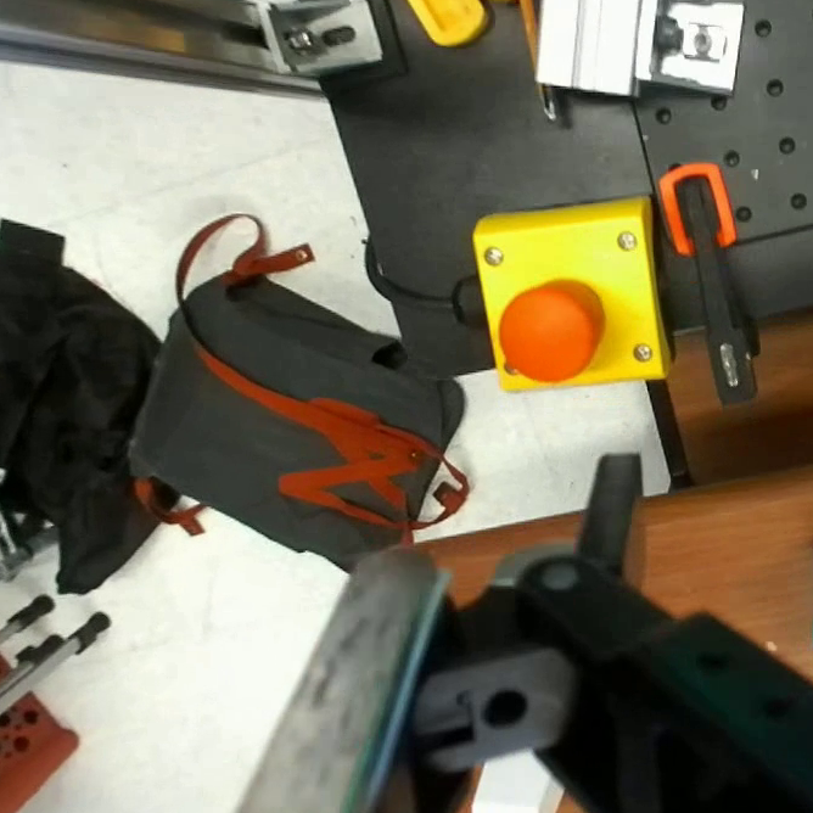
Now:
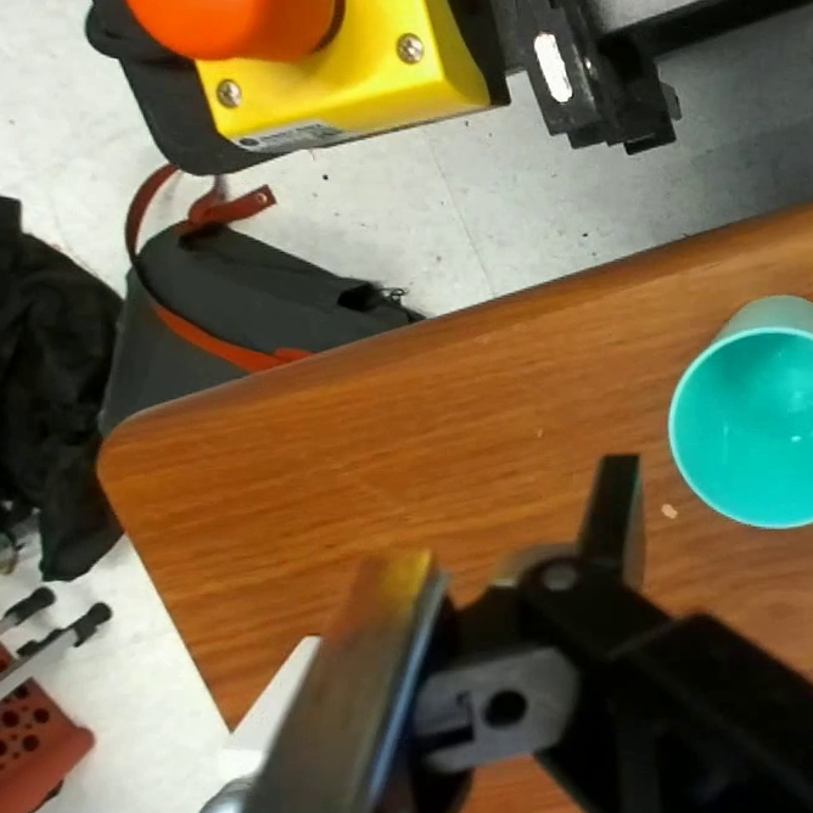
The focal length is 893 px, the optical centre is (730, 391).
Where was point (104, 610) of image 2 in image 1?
[103, 619]
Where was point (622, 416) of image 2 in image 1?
[755, 583]
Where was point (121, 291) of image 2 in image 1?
[158, 329]
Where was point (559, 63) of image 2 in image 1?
[733, 363]
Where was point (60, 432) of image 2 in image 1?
[89, 456]
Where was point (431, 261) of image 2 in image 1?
hidden
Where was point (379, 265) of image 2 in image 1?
hidden
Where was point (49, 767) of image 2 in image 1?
[36, 767]
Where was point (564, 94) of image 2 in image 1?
[734, 382]
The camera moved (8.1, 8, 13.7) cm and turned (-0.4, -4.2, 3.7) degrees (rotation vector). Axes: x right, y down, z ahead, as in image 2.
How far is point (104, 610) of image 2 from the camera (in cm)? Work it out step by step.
Match in image 1: (103, 619)
Lens distortion: small
Corrected for the turn = (103, 619) rotated by (0.4, 4.2, -3.7) degrees = (212, 638)
Parallax in x = 212 - 104 = 108 px
Pixels from centre = 212 - 730 = -518 px
Depth = (focal length · move right - pixels from centre · move ahead) / parallax = (893 · 8.1 - (-518) · 13.7) / 108 = (7233.3 - (-7096.6)) / 108 = 14329.9 / 108 = 132.7 cm
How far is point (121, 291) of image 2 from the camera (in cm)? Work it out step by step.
Match in image 1: (158, 329)
Lens distortion: small
Corrected for the turn = (158, 329) rotated by (0.4, 4.2, -3.7) degrees = (243, 359)
Parallax in x = 243 - 121 = 122 px
Pixels from centre = 243 - 730 = -487 px
Depth = (focal length · move right - pixels from centre · move ahead) / parallax = (893 · 8.1 - (-487) · 13.7) / 122 = (7233.3 - (-6671.9)) / 122 = 13905.2 / 122 = 114.0 cm
